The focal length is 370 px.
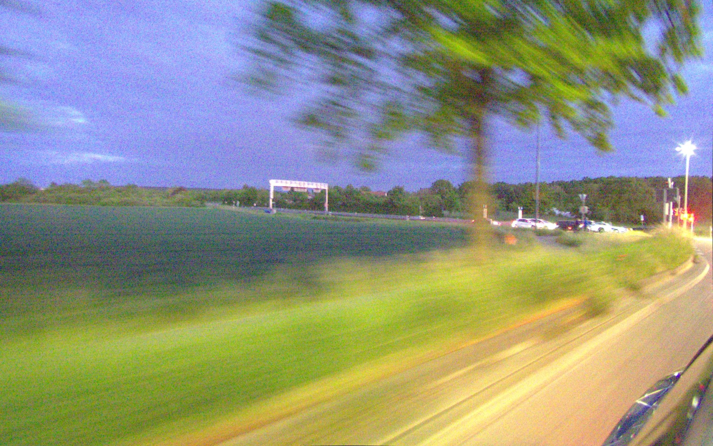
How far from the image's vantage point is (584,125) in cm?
857

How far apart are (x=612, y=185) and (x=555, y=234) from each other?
52935 mm

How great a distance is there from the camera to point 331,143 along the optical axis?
863cm

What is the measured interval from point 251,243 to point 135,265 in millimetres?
10591

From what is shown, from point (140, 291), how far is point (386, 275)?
27.7ft

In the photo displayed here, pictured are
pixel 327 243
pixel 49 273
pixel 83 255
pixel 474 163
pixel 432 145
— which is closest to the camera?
pixel 474 163

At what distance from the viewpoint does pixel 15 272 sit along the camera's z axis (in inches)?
569

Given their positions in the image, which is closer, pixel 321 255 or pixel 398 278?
pixel 398 278

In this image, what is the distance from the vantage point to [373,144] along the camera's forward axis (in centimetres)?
836

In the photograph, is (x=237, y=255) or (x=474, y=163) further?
(x=237, y=255)

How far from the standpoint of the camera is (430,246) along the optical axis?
2469cm

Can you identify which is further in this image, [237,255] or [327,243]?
[327,243]

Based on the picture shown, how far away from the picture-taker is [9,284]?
12.1m

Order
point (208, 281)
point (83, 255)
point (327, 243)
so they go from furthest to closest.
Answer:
point (327, 243) → point (83, 255) → point (208, 281)

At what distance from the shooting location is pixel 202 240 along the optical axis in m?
27.5

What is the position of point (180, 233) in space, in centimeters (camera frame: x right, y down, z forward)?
(-1618, 131, 3486)

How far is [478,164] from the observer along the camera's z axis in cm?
655

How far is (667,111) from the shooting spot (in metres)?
7.68

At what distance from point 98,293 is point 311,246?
14.0 meters

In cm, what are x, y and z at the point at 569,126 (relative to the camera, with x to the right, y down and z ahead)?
(512, -207, 865)

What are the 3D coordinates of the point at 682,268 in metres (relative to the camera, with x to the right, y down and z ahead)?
(8.64, 1.24, 9.63)

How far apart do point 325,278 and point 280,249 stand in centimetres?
986

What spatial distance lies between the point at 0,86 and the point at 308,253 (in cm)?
1711
